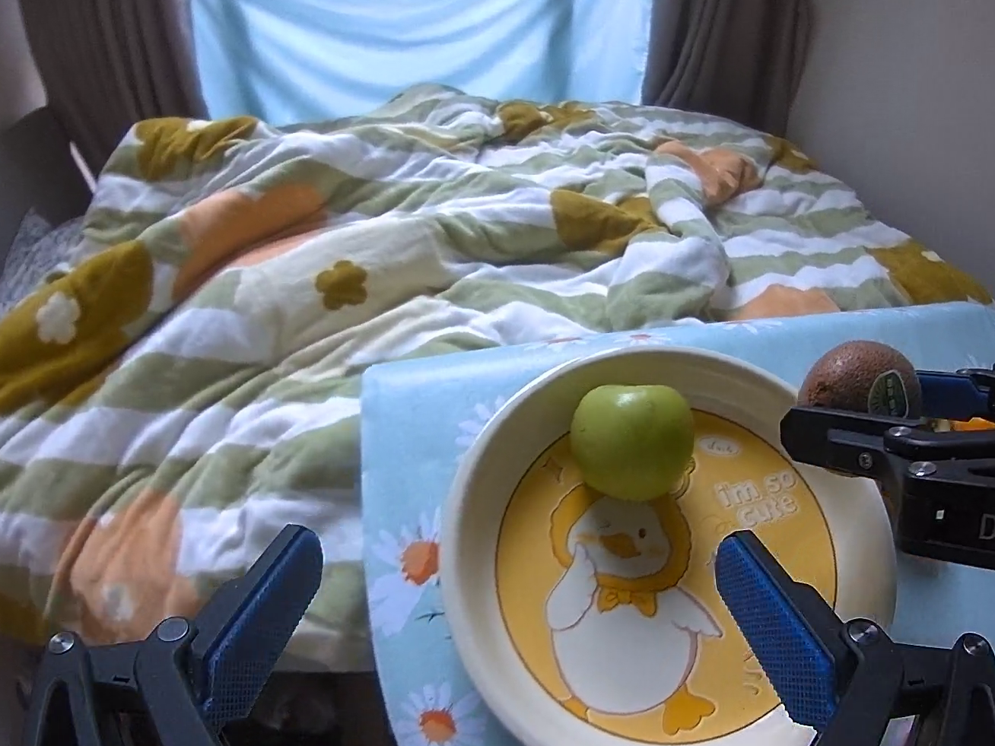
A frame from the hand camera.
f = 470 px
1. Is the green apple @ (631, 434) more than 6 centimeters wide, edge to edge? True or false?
false
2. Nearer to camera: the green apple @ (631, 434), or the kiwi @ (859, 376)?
the kiwi
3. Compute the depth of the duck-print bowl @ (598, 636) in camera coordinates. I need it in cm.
16.8 centimeters
